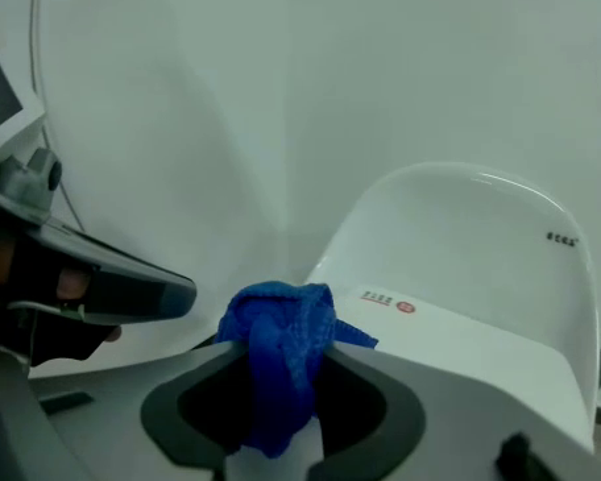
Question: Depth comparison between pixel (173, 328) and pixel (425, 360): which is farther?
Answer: pixel (173, 328)

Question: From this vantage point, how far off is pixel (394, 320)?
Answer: 0.193 meters

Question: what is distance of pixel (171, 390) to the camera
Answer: 0.047 meters

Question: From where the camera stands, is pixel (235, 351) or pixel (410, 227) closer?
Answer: pixel (235, 351)

